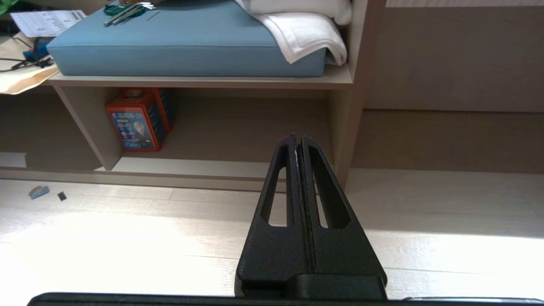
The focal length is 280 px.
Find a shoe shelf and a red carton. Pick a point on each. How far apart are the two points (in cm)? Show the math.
Shoe shelf: at (221, 167), depth ≈ 96.3 cm
Red carton: at (138, 121), depth ≈ 94.1 cm
Gap across the image ≈ 32.2 cm
Depth gap = 96.3 - 94.1 = 2.2 cm
Straight-line distance = sqrt(gap across the image^2 + depth gap^2) = sqrt(32.2^2 + 2.2^2) = 32.3 cm
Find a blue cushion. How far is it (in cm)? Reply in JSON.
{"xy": [178, 47], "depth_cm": 67.4}
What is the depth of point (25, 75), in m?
0.723
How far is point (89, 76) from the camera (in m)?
0.733
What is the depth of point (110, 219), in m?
0.902
